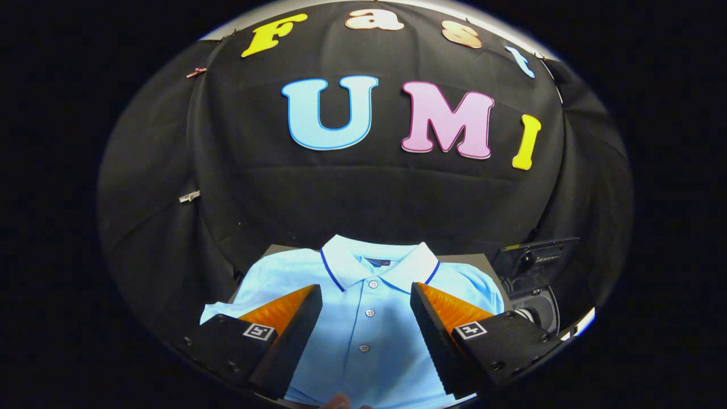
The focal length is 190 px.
Give the depth of the light blue polo shirt at (364, 341) relative to the camera. Don't use digits.
one hundred twenty-eight millimetres
How far away does the spot at pixel (493, 140) sit from the point where this was shot? Don't use digits.
five hundred sixty-one millimetres
The spot at pixel (292, 241): less than 2000 millimetres from camera? (yes/no)
yes
